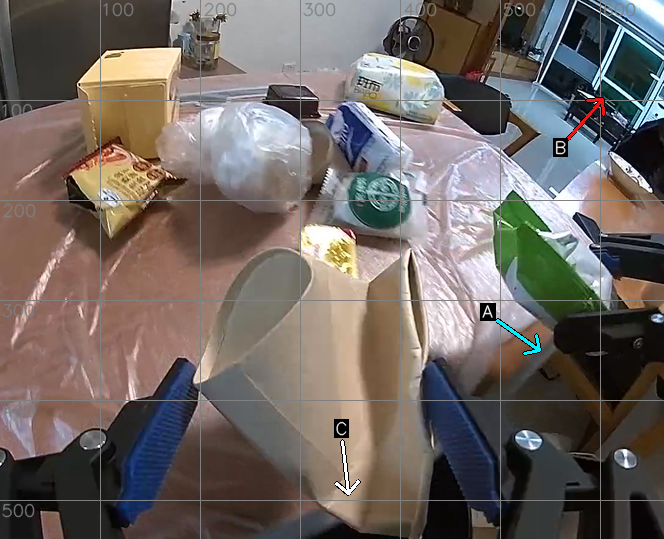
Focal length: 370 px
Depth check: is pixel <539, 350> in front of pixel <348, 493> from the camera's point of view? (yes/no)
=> no
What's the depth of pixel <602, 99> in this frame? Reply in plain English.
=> Somewhere near 414.7 centimeters.
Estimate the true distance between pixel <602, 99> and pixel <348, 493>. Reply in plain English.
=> About 643.8 centimeters.
